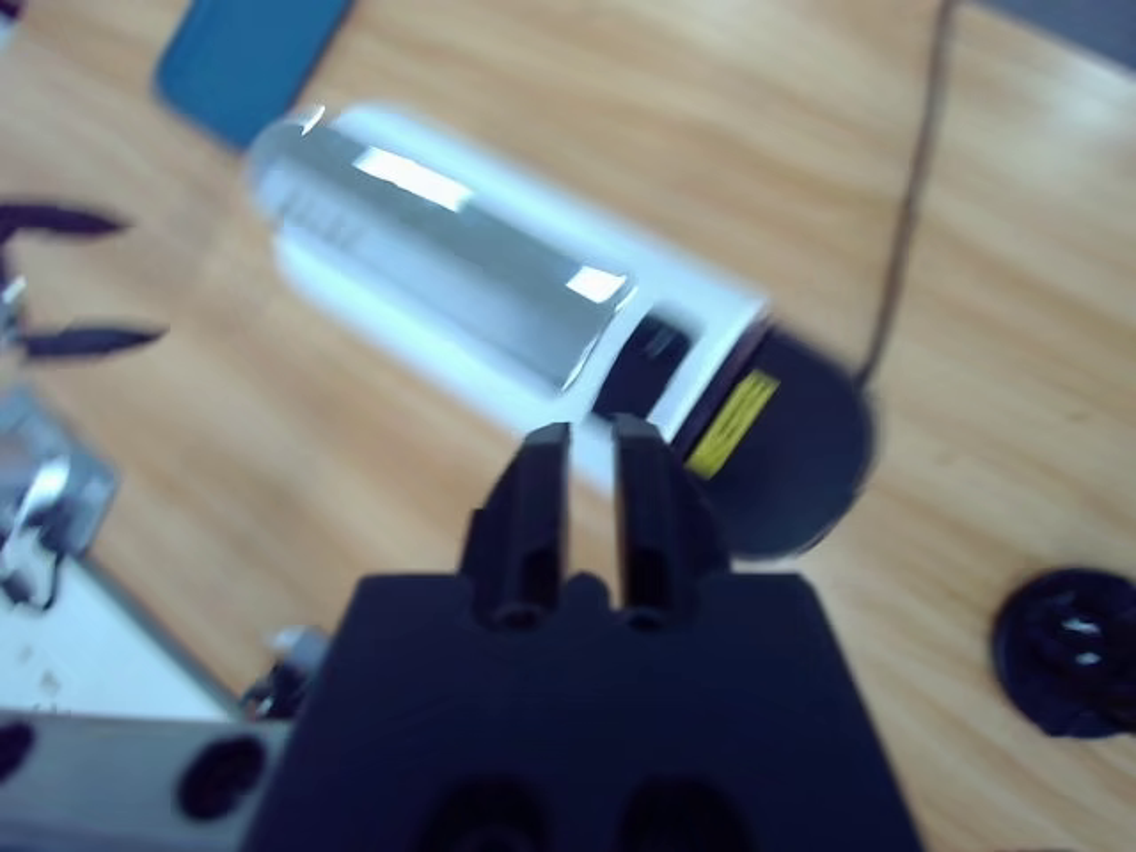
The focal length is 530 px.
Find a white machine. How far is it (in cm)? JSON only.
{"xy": [538, 306], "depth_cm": 19.2}
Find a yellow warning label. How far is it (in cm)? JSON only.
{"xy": [755, 389], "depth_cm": 22.9}
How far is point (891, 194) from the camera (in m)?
0.37
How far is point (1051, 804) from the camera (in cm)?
34.1
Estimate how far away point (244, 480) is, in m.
0.49
